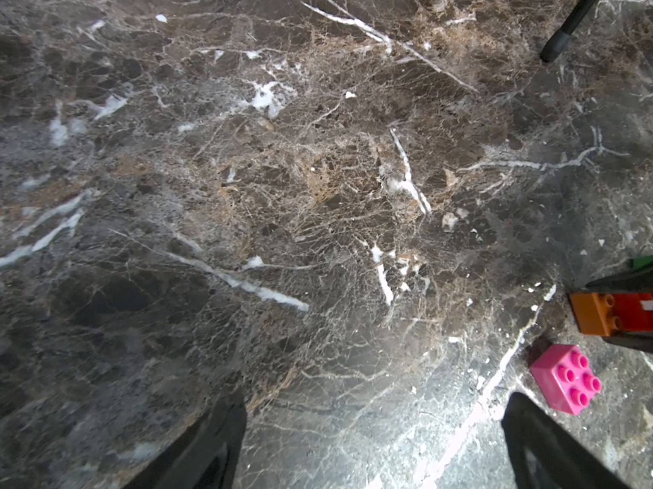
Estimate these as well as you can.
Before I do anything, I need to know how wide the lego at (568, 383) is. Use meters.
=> 0.04
